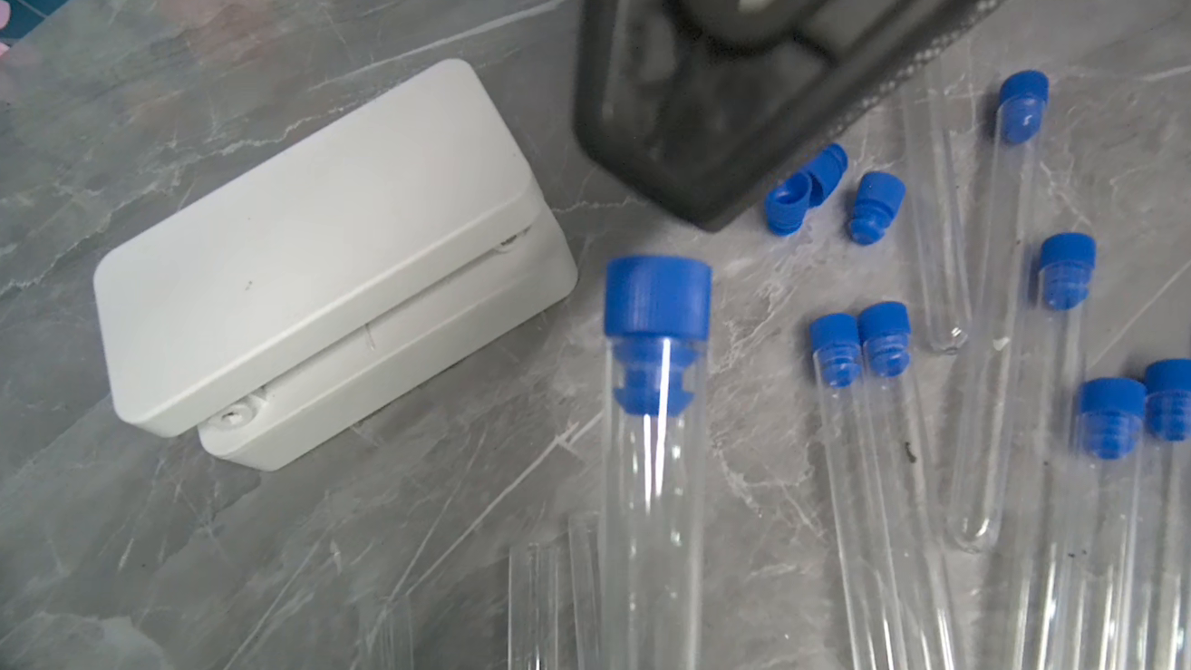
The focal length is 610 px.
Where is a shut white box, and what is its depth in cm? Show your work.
Pixel: (321, 244)
Edges: (113, 406), (529, 166)
Size in the image = √((529 - 113)² + (406 - 166)²) = 480 px
True size ≈ 14.0 cm
Distance from the camera = focal length · true size / size in the image = 610 · 14.0 / 480 = 17.8 cm
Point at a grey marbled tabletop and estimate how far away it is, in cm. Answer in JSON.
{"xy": [104, 525], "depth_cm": 23.1}
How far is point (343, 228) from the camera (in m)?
0.188
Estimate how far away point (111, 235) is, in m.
0.278
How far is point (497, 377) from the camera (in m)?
0.225
